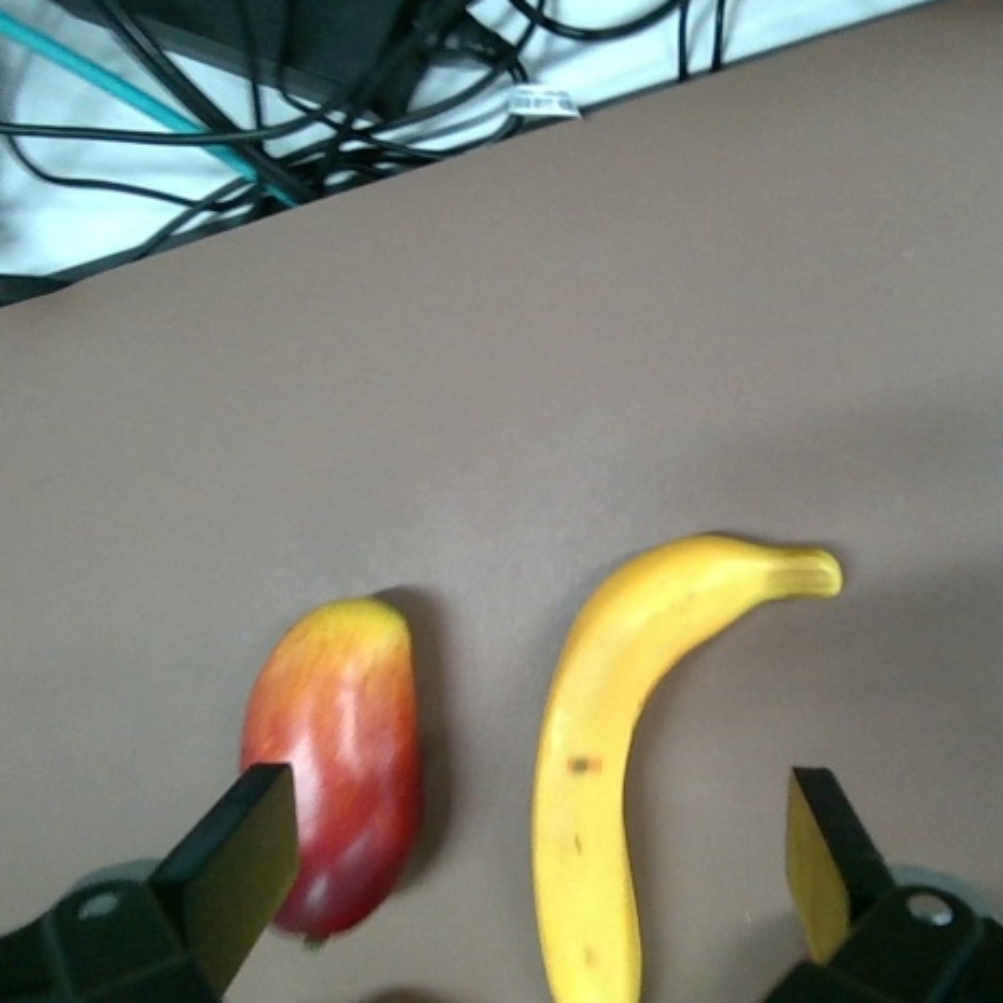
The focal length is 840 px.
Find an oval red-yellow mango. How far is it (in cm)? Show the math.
Pixel: (341, 756)
Opposite edges: (319, 610), (344, 932)
Apparent size = √((344 - 319)² + (932 - 610)²) = 323 px
Actual size ≈ 11.3 cm
Distance = focal length · actual size / apparent size = 840 · 11.3 / 323 = 29.4 cm
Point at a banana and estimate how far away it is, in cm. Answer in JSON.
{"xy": [598, 768], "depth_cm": 27.9}
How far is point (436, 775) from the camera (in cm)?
32.9
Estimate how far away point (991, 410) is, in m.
0.302
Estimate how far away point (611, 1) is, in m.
0.343
